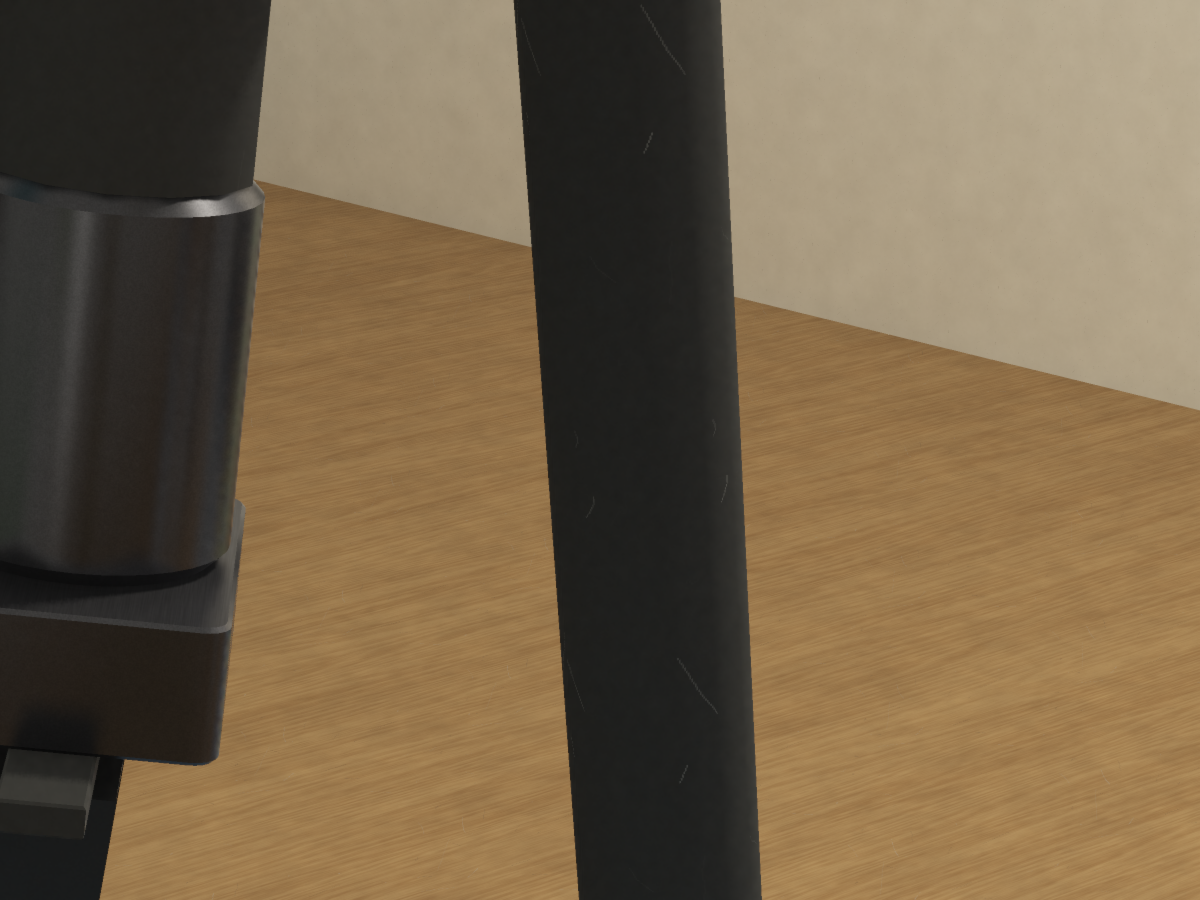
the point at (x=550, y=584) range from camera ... 4.0 meters
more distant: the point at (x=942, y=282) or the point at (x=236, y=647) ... the point at (x=942, y=282)
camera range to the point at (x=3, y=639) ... 0.7 meters
